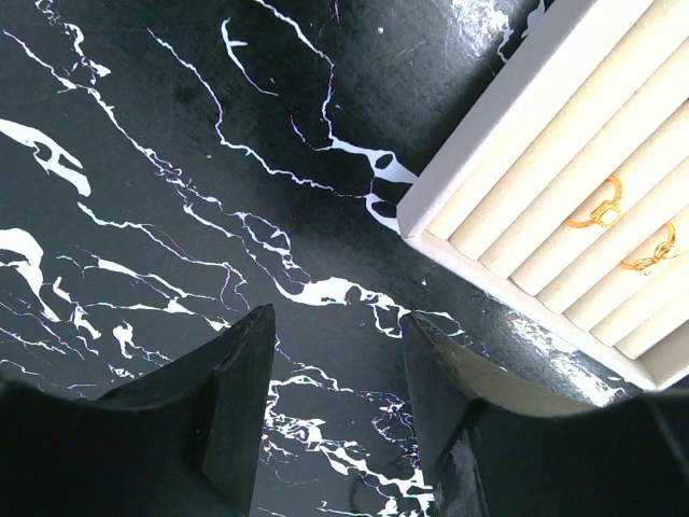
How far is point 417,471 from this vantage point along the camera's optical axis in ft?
0.829

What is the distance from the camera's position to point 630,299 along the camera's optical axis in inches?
6.62

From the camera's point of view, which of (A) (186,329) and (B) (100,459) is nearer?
(B) (100,459)

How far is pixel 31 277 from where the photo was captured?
18.9 cm

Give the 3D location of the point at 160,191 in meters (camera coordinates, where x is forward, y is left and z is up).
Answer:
(0.166, 0.074, 0.028)

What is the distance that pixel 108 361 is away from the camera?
0.700 ft

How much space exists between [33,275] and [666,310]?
274 mm

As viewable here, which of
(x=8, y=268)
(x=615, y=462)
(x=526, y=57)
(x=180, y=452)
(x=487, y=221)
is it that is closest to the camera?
(x=615, y=462)

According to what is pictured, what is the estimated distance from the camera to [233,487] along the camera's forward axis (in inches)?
3.59

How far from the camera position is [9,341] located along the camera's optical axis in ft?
0.684

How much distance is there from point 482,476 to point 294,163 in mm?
124

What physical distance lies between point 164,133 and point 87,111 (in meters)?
0.028

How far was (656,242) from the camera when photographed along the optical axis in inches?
6.09

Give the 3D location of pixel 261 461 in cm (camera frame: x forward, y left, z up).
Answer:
(25.2, 5.1, -12.0)

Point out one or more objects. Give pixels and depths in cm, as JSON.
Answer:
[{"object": "beige ridged tray", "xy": [517, 183], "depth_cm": 14.7}]

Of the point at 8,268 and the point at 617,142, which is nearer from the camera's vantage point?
the point at 617,142

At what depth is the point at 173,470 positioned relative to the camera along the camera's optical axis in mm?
60

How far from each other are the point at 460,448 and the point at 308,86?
12.2 cm
